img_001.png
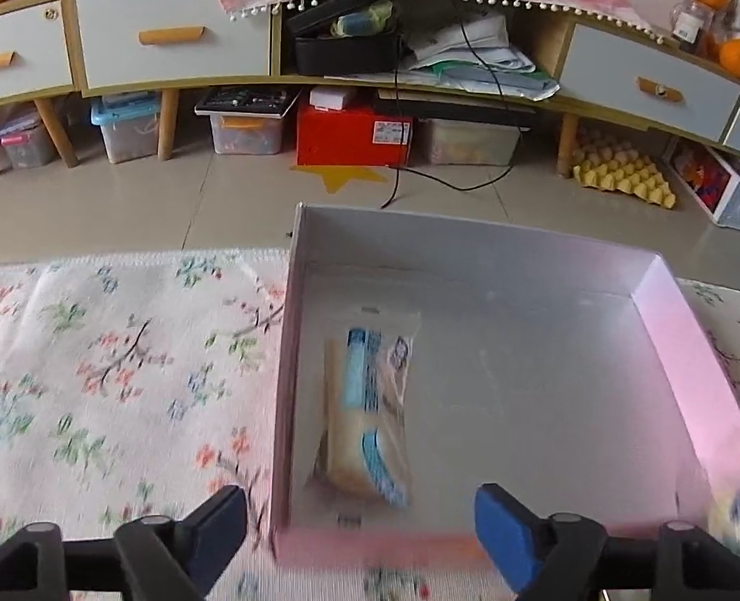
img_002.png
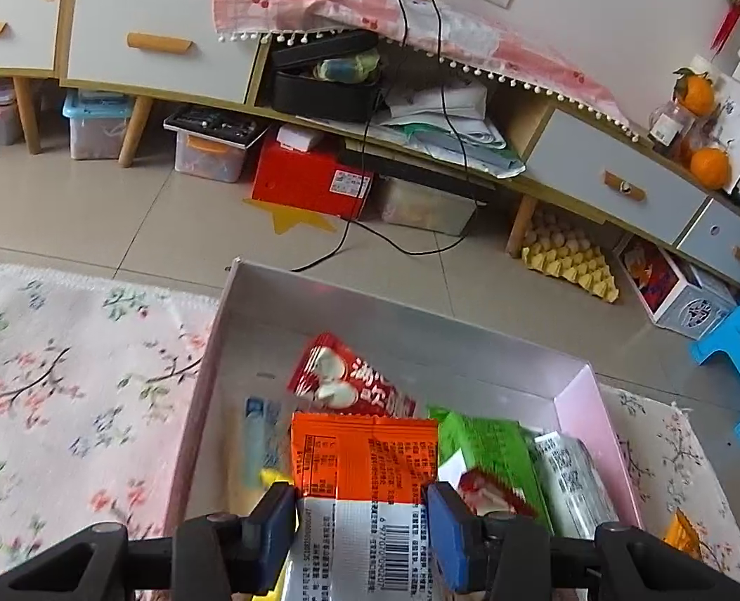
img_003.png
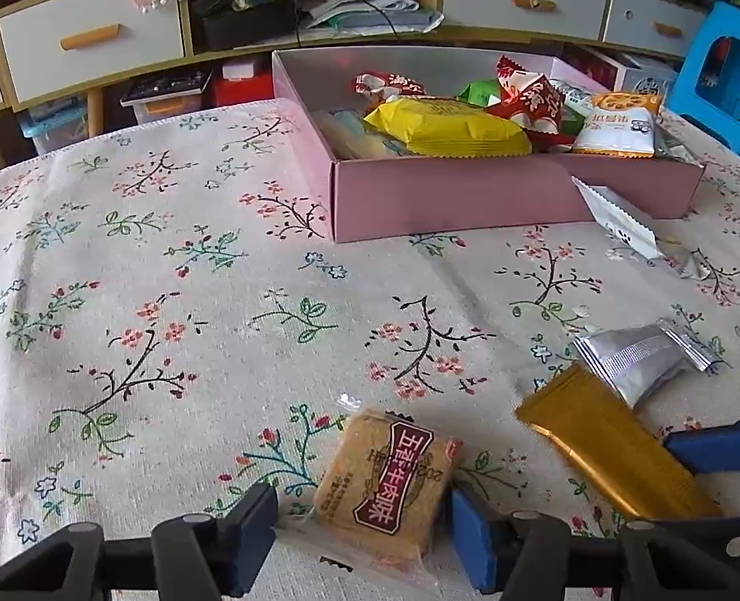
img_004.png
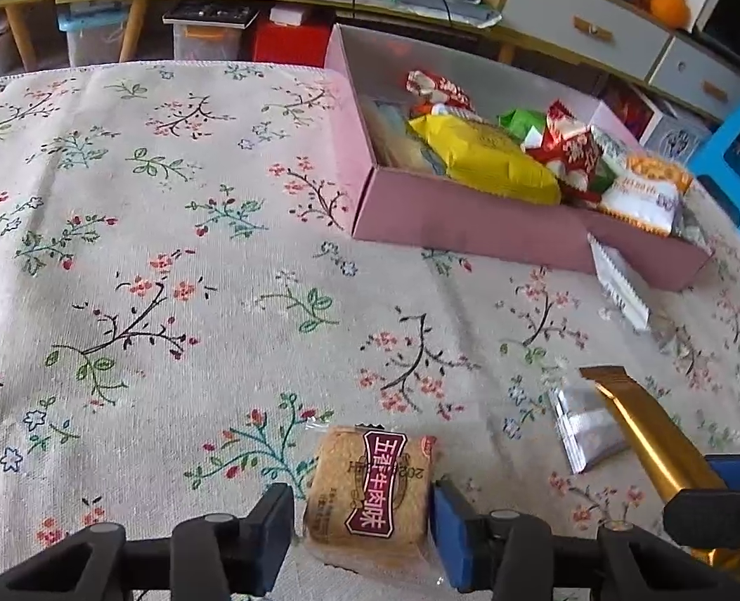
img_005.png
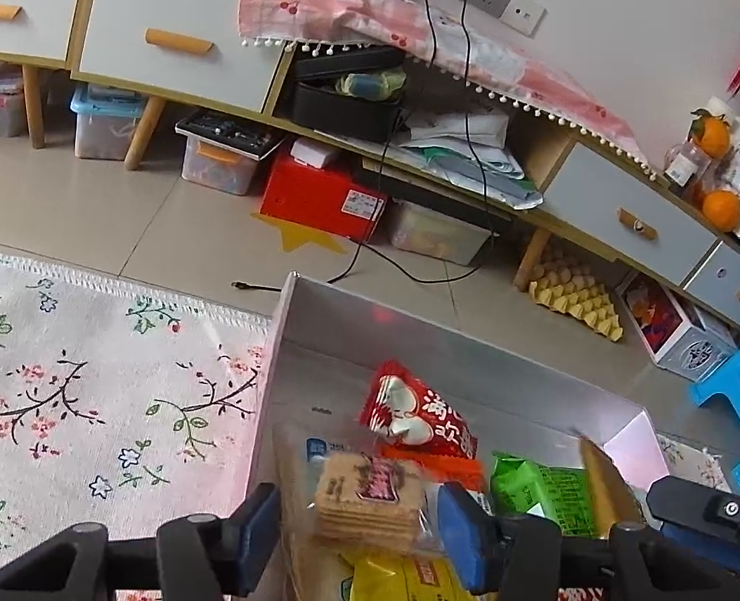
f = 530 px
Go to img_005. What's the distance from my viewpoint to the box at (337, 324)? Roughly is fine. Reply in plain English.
The depth is 11in.
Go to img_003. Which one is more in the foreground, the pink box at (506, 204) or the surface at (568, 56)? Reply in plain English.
Pretty sure it's the pink box at (506, 204).
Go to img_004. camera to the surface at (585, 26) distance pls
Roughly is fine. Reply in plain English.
Maybe 41in.
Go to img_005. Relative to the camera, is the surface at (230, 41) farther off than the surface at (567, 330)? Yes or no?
No
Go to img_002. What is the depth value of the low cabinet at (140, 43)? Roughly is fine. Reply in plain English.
31in from the camera.
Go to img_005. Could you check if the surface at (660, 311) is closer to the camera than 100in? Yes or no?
Yes
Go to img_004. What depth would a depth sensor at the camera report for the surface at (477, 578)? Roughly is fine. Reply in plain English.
It's roughly 4in from the lens.
